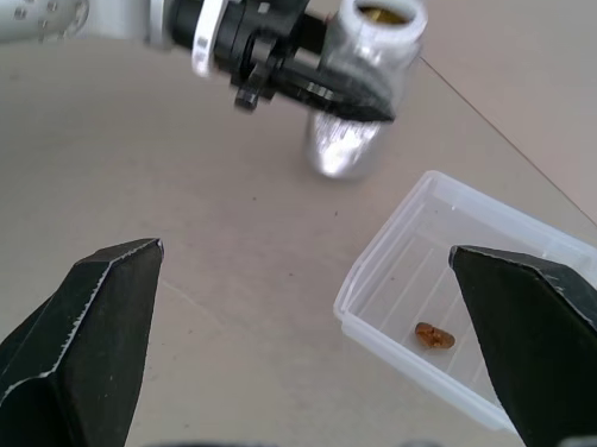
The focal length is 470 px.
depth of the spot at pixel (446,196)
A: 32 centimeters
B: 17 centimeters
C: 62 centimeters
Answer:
A
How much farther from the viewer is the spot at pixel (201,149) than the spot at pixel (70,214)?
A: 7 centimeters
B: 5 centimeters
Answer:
B
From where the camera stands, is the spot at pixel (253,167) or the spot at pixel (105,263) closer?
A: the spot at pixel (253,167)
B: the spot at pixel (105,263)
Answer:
B
